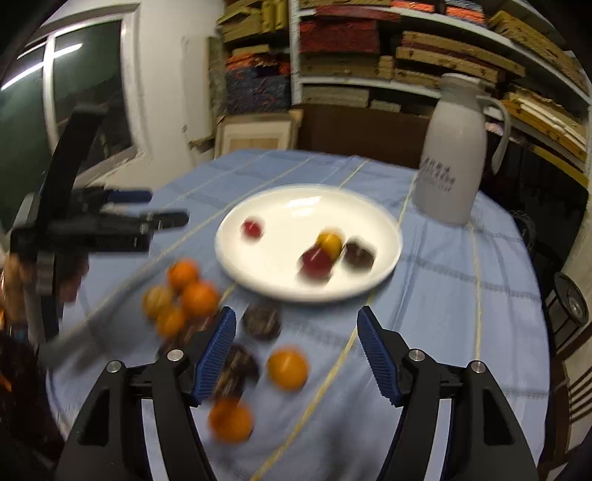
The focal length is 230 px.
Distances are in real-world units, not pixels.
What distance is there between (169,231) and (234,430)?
0.362 m

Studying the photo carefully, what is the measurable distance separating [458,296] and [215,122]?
171.7 centimetres

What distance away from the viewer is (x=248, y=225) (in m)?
0.322

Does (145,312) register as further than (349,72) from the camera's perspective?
No

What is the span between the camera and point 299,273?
0.282 metres

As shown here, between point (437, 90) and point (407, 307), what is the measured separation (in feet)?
3.735

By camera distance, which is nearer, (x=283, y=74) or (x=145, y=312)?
(x=145, y=312)

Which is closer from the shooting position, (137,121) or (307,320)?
(307,320)

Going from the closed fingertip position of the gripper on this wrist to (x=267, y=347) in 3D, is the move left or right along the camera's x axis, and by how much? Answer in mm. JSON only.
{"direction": "left", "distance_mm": 31}

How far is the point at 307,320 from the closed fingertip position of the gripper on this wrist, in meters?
0.115

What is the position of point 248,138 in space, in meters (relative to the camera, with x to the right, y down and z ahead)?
(-0.316, -0.729, 1.319)

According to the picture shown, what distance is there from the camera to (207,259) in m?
0.318

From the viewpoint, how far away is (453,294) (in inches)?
9.76

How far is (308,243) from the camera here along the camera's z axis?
0.330 metres

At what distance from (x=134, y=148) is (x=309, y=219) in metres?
1.377

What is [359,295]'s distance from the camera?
0.261 m

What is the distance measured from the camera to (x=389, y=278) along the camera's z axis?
278 millimetres

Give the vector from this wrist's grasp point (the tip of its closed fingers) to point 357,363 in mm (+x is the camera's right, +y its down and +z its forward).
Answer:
(55, 70, 64)

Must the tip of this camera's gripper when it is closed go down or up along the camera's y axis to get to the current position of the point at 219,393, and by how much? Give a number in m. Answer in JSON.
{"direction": "down", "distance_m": 0.082}

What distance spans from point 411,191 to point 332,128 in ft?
2.749

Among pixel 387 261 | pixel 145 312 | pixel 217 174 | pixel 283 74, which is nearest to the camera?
pixel 145 312

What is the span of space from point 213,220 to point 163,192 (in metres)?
0.258

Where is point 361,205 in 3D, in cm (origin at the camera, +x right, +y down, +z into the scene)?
(10.8, -7.9, 37.2)

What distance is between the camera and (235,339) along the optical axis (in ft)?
0.720

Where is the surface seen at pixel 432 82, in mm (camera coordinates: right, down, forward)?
(659, -828, 732)

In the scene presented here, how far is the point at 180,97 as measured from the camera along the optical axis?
3.537 feet

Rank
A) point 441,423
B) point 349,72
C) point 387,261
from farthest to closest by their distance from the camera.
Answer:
point 349,72
point 387,261
point 441,423
